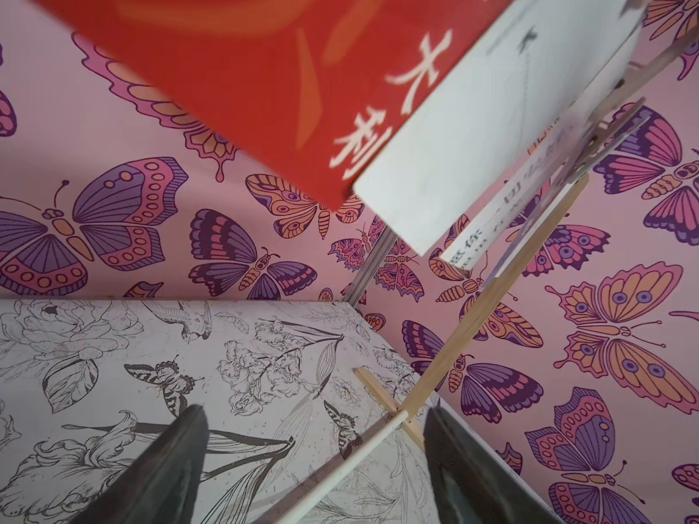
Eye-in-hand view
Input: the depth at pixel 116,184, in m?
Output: 0.353 m
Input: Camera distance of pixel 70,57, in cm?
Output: 26.8 cm
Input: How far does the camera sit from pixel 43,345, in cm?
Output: 29.0 cm
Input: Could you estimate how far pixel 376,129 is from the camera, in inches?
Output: 3.2 in
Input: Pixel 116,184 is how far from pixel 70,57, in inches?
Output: 5.2 in
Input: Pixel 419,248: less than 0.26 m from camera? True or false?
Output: true
